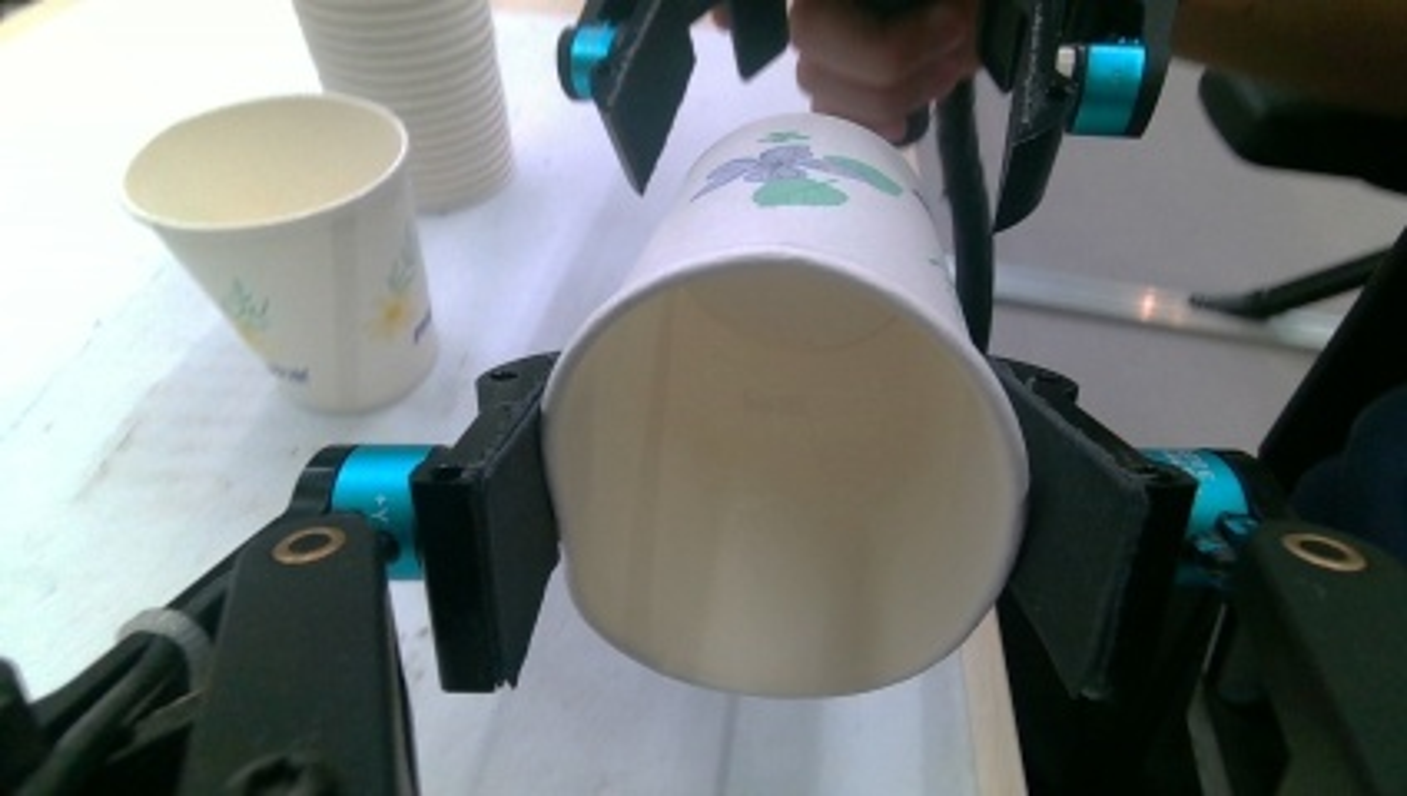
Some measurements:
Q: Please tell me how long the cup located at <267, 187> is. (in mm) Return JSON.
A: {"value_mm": 93}
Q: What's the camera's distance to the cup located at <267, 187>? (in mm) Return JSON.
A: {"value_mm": 224}
